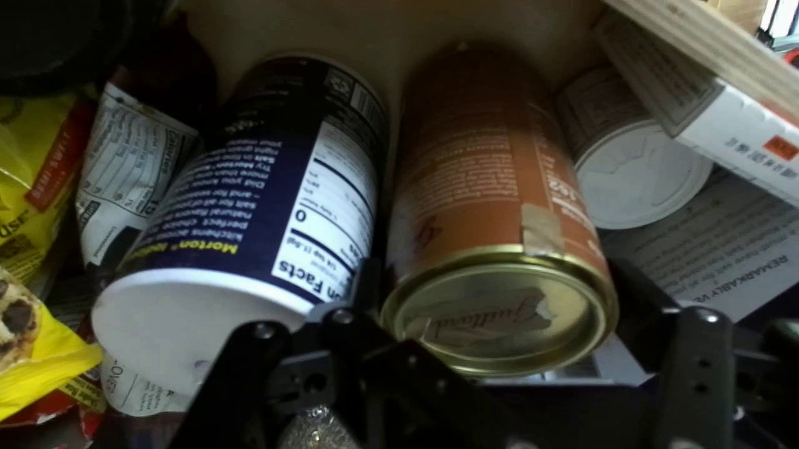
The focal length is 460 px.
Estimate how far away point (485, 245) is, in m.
0.129
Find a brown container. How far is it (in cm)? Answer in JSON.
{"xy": [481, 168], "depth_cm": 15.0}
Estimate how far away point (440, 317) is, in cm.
15.2
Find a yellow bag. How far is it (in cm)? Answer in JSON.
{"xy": [38, 161], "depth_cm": 15.7}
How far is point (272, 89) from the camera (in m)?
0.193
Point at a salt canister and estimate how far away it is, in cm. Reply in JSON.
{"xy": [268, 168], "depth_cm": 15.8}
